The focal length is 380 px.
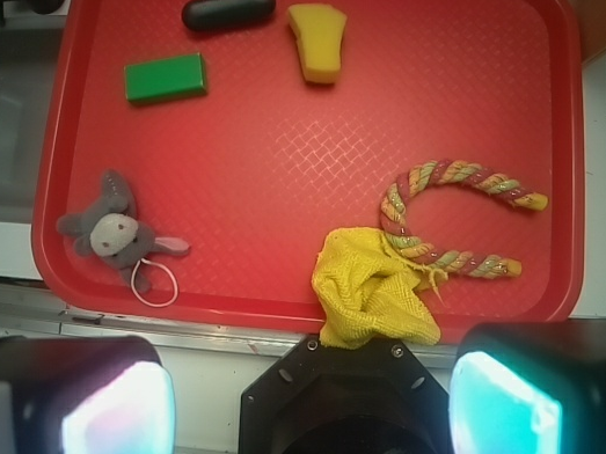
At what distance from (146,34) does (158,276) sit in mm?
198

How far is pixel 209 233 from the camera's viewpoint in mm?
291

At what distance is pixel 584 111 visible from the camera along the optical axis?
0.308 m

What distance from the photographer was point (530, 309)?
285 mm

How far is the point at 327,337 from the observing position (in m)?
0.266

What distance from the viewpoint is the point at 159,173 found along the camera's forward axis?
0.294 meters

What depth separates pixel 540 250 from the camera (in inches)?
11.38

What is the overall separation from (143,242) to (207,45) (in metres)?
0.165

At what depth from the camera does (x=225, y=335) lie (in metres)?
0.287

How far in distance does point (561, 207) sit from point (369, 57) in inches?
7.51

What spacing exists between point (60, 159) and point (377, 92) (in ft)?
0.827

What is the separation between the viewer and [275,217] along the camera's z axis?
0.957 ft

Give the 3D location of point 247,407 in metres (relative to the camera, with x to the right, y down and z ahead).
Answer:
(-0.037, 0.119, 0.251)

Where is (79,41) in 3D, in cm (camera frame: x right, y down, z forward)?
(-18.1, -15.0, 29.2)

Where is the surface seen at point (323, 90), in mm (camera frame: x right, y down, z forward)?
(16, -107, 298)

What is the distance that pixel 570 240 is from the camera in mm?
282

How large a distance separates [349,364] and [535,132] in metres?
0.232

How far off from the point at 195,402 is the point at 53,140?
0.226 m
